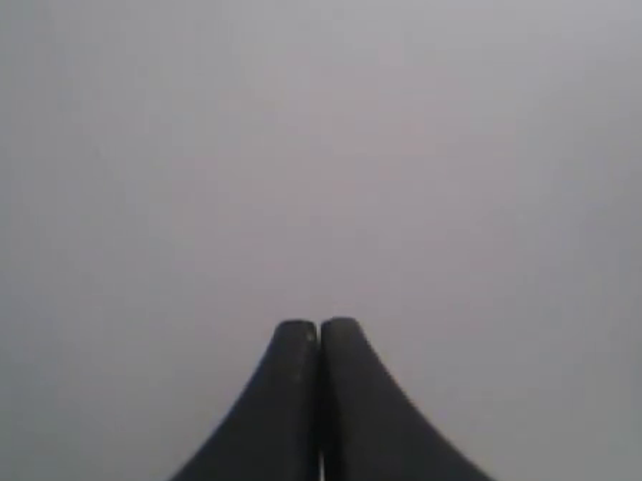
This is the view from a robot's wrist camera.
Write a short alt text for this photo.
Dark gripper fingers in front of a plain, pale grey surface.
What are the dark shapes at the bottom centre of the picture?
The gripper's two fingers
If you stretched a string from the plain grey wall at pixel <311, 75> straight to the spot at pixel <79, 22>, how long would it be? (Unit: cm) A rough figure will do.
16cm.
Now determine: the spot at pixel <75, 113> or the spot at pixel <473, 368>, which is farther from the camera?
The spot at pixel <473, 368>.
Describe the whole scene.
The view is almost entirely filled by a plain, dim greyish surface that looks like a blank wall. Two dark gripper fingers reach up from the bottom edge, side by side and nearly touching. No other objects can be seen.
